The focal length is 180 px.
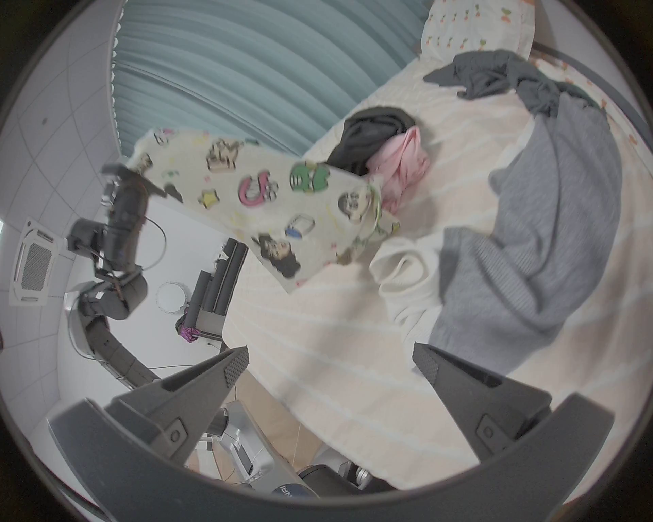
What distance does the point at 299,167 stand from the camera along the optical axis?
195 millimetres

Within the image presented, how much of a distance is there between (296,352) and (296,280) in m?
0.268

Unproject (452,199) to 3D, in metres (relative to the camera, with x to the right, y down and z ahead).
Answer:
(0.204, -0.101, 0.240)

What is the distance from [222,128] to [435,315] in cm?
210.8

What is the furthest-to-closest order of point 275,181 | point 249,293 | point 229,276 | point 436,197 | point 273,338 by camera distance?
point 229,276 → point 249,293 → point 273,338 → point 436,197 → point 275,181

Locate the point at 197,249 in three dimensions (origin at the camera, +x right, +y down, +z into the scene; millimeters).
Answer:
(-2076, -189, 2459)

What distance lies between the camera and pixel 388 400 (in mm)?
202

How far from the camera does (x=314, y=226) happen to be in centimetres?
20.4

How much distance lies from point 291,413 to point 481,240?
19.25 inches

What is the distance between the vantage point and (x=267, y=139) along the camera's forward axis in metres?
1.420

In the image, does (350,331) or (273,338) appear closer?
(350,331)

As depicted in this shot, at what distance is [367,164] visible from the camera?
333 mm

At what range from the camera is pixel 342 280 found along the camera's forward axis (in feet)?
1.237

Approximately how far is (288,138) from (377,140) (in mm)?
1489

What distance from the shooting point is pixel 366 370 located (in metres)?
0.251

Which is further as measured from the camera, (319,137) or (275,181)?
(319,137)

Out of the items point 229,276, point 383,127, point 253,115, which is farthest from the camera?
point 229,276

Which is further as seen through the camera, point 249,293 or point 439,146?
point 249,293

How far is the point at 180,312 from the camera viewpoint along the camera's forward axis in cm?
224.5

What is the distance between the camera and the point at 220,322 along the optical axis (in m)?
2.473

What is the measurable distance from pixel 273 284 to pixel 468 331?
0.643 metres

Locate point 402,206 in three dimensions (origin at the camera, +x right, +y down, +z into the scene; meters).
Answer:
(0.150, -0.107, 0.321)

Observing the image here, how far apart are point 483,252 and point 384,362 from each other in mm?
200
